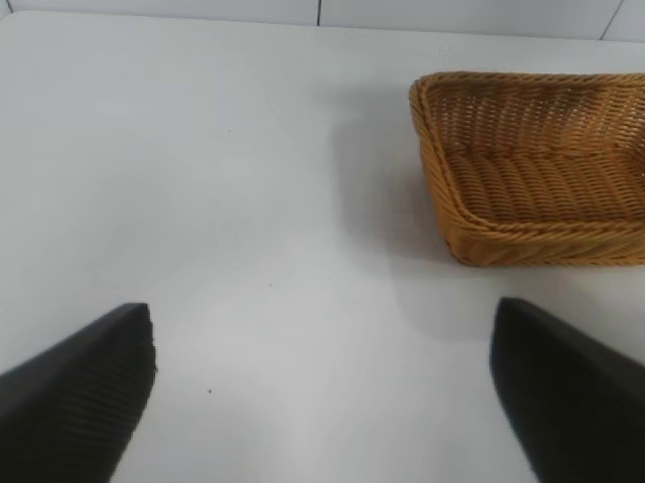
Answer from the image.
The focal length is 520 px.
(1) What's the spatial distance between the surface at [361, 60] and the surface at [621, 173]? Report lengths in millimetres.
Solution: ~317 millimetres
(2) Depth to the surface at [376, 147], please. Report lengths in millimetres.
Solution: ~541 millimetres
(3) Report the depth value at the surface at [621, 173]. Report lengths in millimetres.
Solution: ~514 millimetres
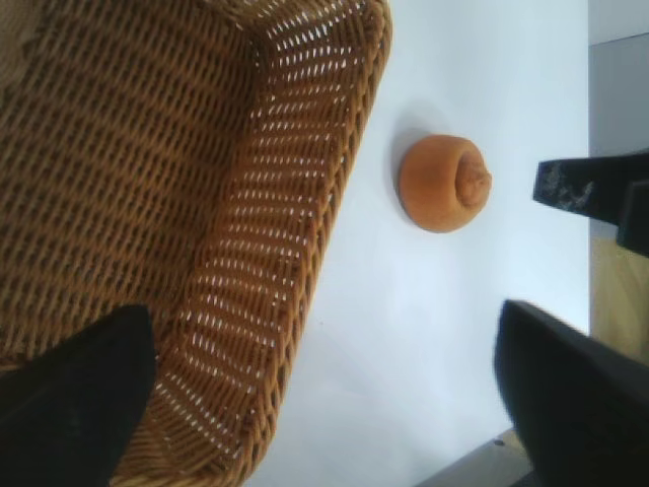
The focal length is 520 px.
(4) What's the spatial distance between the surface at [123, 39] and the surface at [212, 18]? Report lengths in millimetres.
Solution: ~56 millimetres
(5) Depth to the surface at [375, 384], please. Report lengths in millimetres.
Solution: ~439 millimetres
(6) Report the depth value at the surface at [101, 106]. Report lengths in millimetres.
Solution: ~274 millimetres
